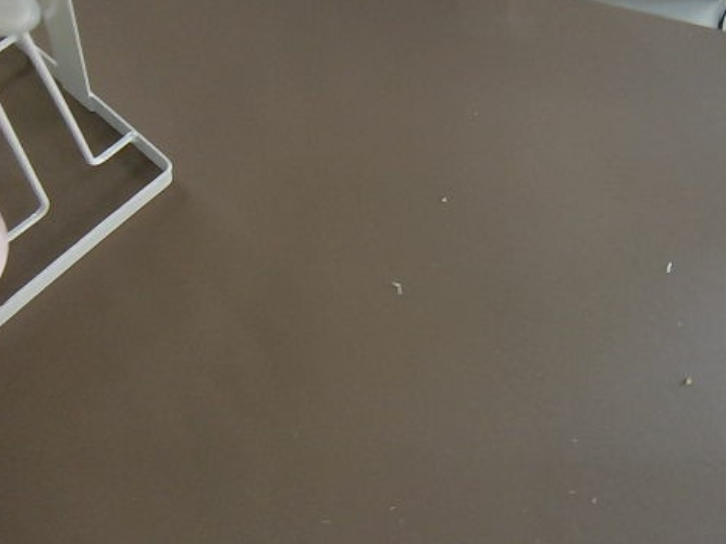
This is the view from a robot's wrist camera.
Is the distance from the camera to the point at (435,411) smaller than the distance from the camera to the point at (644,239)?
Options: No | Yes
Yes

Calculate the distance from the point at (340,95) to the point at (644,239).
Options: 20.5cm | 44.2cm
20.5cm

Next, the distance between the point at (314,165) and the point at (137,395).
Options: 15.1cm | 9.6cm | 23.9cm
15.1cm

